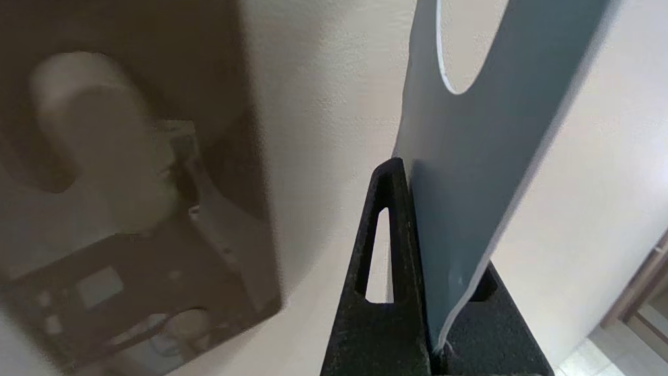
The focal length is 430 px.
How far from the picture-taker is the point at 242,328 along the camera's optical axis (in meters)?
0.284

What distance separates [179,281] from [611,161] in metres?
0.460

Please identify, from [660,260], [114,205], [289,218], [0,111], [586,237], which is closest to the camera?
[0,111]

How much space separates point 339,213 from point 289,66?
0.102 m

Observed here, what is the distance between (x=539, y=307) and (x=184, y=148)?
1.967 ft

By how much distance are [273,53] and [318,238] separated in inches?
4.86

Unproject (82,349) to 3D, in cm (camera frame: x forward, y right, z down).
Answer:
(22.8, -12.9, 8.3)

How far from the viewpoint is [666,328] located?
1.054 m

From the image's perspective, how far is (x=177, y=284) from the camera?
235 millimetres

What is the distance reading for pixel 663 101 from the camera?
44.2 centimetres

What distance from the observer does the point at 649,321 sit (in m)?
1.071

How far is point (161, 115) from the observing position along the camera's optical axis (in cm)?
17.9

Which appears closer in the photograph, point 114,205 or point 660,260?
point 114,205

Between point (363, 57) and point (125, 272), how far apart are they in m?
0.157

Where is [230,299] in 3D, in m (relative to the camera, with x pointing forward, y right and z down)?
(0.263, -0.062, 0.067)

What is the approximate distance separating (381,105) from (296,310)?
0.509 feet

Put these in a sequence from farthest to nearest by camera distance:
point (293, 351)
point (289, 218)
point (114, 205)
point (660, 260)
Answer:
1. point (660, 260)
2. point (293, 351)
3. point (289, 218)
4. point (114, 205)

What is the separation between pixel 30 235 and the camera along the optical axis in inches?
7.00

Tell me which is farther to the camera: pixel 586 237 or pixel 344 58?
pixel 586 237

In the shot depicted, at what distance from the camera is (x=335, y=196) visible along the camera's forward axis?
0.258 metres

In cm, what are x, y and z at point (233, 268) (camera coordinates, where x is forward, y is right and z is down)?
(24.9, -5.7, 4.6)

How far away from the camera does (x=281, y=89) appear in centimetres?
20.2

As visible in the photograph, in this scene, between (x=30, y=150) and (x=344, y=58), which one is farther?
(x=344, y=58)
